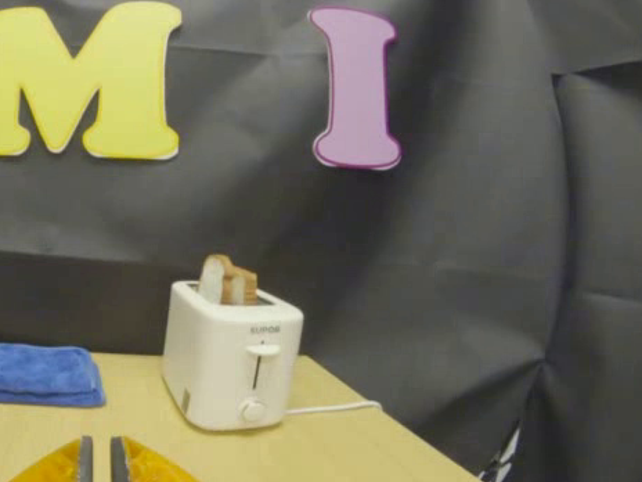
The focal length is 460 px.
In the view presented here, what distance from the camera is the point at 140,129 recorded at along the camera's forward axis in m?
0.620

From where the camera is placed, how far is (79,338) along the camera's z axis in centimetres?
61.8

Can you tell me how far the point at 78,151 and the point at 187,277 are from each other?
28.1 centimetres

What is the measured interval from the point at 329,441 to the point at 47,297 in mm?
479

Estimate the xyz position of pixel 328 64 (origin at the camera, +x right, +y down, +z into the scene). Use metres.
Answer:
(0.036, -0.307, 0.669)

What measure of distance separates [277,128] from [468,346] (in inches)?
19.88

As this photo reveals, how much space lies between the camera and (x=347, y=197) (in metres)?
0.684

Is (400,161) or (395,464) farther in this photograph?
(400,161)

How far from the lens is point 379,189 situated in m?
0.689

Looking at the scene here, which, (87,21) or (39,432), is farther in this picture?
(87,21)

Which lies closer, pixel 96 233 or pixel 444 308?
pixel 96 233

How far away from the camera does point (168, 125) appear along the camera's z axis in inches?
24.88

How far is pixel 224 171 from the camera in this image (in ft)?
2.115

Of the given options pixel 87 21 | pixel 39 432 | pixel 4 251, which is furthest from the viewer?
pixel 87 21

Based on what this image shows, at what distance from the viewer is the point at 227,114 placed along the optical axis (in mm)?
649

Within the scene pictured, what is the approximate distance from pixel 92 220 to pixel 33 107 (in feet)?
0.791

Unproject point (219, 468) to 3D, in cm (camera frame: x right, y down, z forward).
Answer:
(-7.4, 24.7, 37.6)

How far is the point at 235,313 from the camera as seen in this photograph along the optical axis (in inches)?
17.65

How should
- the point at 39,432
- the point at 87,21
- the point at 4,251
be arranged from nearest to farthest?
the point at 39,432 < the point at 4,251 < the point at 87,21

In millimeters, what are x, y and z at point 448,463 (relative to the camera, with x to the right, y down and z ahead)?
(173, 259, 429)

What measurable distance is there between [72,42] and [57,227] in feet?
1.203

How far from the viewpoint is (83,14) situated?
1.973 ft

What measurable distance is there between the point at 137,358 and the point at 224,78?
1.721 ft
